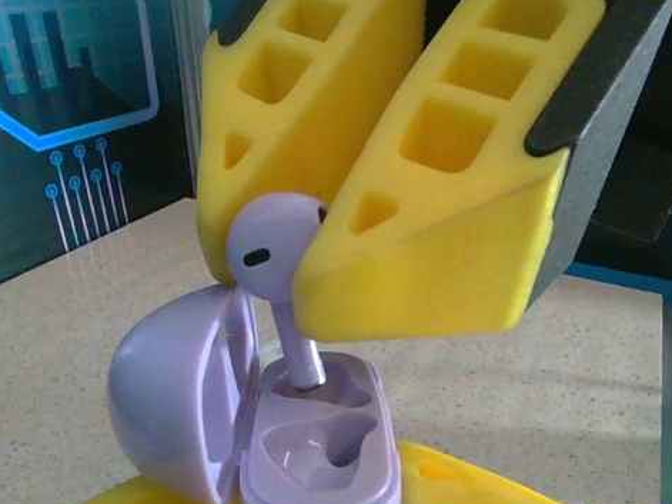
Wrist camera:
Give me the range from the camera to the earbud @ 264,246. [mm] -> 77 mm.
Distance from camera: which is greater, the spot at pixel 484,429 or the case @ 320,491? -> The spot at pixel 484,429.
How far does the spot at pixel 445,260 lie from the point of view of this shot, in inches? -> 2.8 in.
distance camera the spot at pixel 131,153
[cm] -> 81.2 cm.
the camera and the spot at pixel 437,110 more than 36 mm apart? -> Yes.
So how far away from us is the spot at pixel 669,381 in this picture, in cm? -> 51.5 cm.
